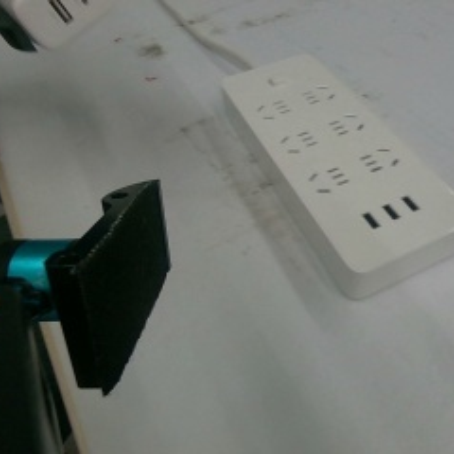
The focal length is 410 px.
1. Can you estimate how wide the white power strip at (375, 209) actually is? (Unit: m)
0.090 m
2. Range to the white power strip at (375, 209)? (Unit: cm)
24.5 cm
